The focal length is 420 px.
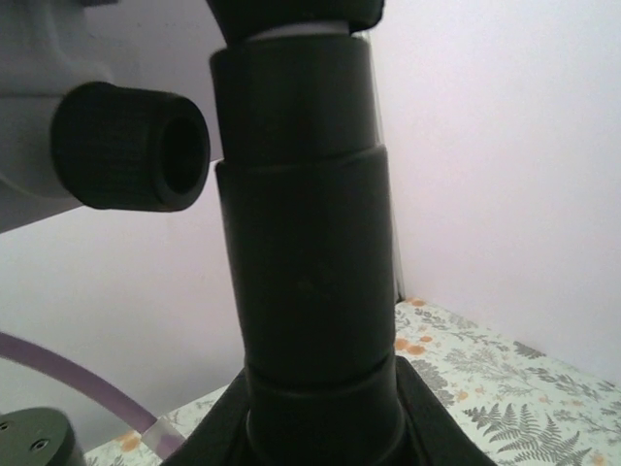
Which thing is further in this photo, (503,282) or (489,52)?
(503,282)

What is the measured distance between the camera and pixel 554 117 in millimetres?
551

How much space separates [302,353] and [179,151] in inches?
1.85

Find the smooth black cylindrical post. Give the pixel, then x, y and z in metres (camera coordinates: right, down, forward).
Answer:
(307, 244), at (0.000, 0.002, 0.057)

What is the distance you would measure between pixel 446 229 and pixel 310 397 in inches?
30.71

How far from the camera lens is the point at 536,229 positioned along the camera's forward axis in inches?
24.62

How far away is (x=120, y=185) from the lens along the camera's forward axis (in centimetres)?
7.7

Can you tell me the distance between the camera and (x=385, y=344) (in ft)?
0.213

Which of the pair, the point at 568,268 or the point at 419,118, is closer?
the point at 568,268

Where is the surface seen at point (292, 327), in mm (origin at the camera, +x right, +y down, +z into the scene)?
(-3, 14, 60)

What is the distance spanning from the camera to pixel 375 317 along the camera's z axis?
0.205 feet

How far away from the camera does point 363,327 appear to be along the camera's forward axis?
2.42 inches

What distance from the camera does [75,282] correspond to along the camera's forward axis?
0.671 m

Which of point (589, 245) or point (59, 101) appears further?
point (589, 245)

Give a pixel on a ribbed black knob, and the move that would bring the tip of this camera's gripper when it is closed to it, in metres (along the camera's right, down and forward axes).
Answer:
[130,146], offset (-0.037, -0.050, -0.020)

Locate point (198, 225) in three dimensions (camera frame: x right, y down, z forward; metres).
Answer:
(-0.198, -0.013, 0.747)

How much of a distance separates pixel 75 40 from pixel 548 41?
609 mm

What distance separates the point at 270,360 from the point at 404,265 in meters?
0.913

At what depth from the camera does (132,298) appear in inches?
28.21
